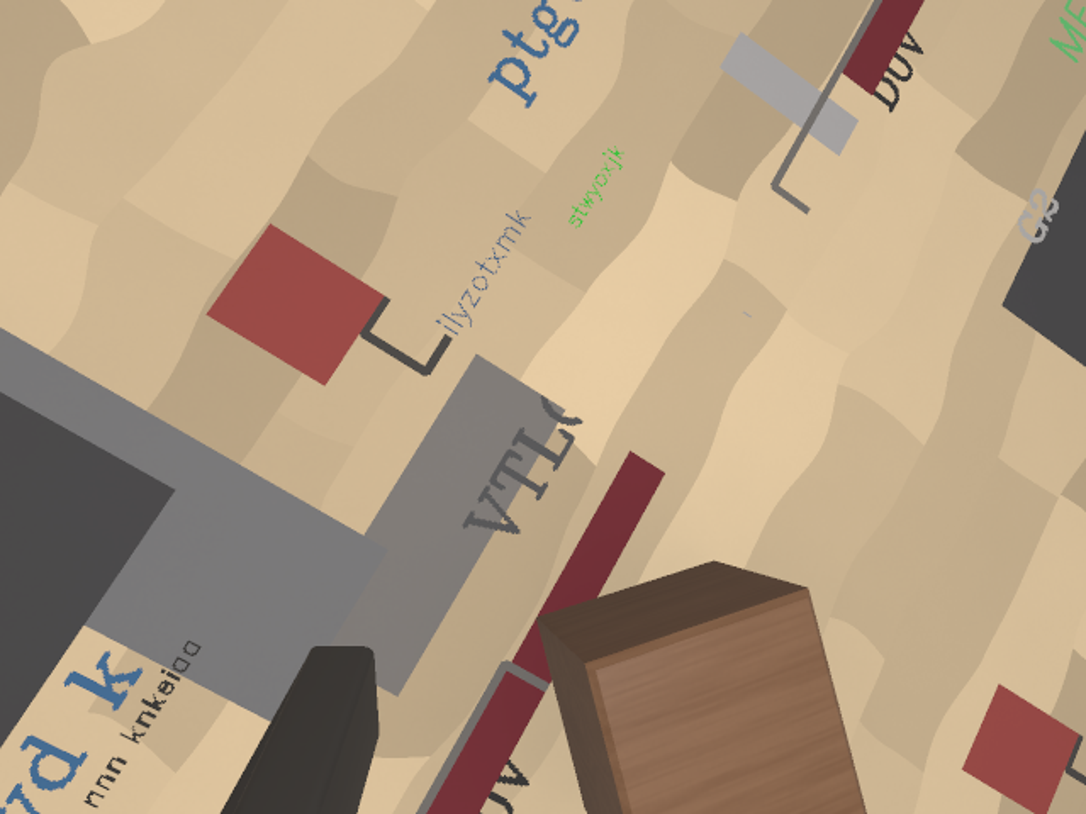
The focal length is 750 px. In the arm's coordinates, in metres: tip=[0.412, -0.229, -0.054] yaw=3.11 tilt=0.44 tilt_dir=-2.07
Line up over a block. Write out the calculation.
Block: at (701, 697)
Where the gripper would land: (708, 652)
Error right in the picture ≈ -0.002 m
Error up in the picture ≈ -0.007 m
Picture right, in the arm's axes = (cos(yaw), sin(yaw)) = (cos(3.11), sin(3.11)) = (-1.000, 0.032)
Picture up, in the arm's axes = (-sin(yaw), cos(yaw)) = (-0.032, -1.000)
Move = error right · picture right + error up · picture up = -0.002 · (-1.000, 0.032) + (-0.007) · (-0.032, -1.000) = (0.002, 0.007) m
Target = tip + move = (0.412, -0.229) + (0.002, 0.007) = (0.414, -0.222) m
Distance to move = √(0.002² + 0.007²) = 0.007 m
Lined up already (within 0.02 m)? 0.007 < 0.02, so yes
